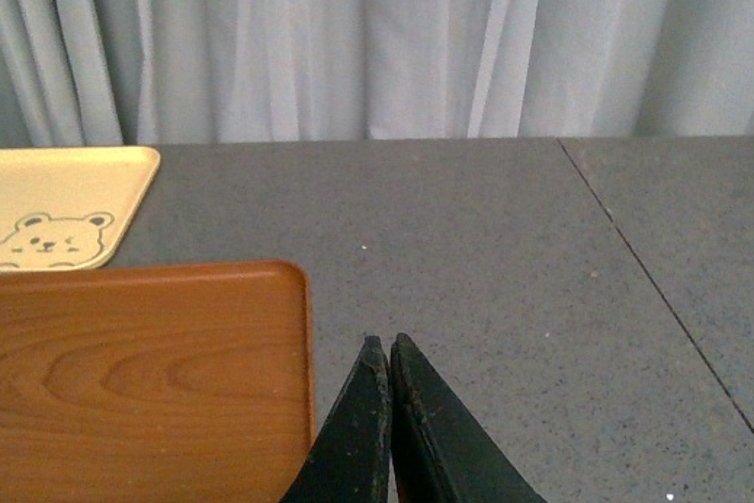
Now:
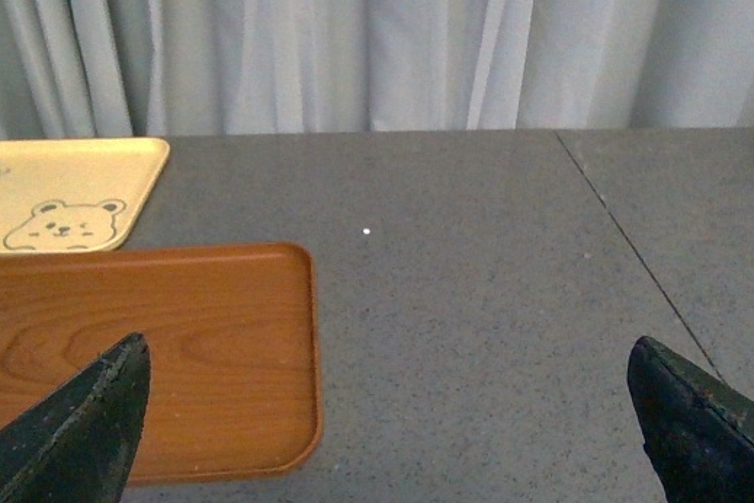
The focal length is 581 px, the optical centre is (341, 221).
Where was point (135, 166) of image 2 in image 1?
[124, 176]
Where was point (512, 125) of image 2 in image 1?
[514, 133]
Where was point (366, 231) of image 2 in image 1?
[364, 247]
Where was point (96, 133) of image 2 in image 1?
[85, 140]
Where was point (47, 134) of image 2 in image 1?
[33, 142]
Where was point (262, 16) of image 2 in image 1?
[255, 22]
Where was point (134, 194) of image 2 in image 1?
[122, 206]
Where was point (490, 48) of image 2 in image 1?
[492, 55]
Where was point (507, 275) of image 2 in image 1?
[511, 295]
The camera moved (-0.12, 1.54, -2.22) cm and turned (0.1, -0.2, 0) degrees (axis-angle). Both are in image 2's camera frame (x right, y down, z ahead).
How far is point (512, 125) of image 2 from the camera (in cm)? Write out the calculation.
Same point in image 1: (514, 133)
Lens distortion: small
With the camera's turn undone = (514, 133) rotated by (-0.1, 0.2, 0) degrees = (516, 134)
Disparity in y = 134 - 125 = 9 px, too small to triangulate
Depth by eye ~ 71.8 cm
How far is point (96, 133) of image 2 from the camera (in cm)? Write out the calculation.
Same point in image 1: (85, 140)
Lens distortion: small
With the camera's turn undone = (85, 140) rotated by (-0.1, 0.2, 0) degrees = (87, 141)
Disparity in x = 87 - 96 = -9 px, too small to triangulate
Depth by eye ~ 74.2 cm
